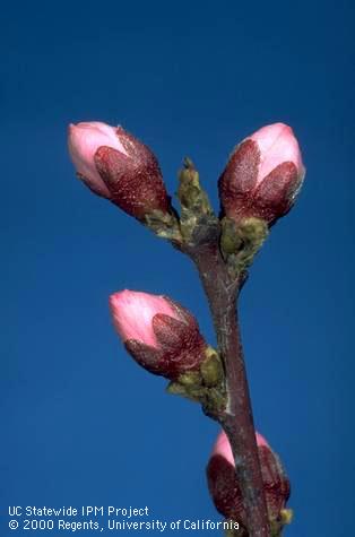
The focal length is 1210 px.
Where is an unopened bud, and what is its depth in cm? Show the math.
Position in the image: (262, 175)
Edge pixels: (237, 222), (288, 127)
Size in pixels = √((288 - 237)² + (222 - 127)²) = 108 px
Actual size ≈ 1.1 cm
Distance from the camera = focal length · actual size / size in pixels = 1210 · 1.1 / 108 = 12.3 cm
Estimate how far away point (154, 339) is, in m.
0.122
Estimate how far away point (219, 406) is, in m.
0.119
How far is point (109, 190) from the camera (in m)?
0.125
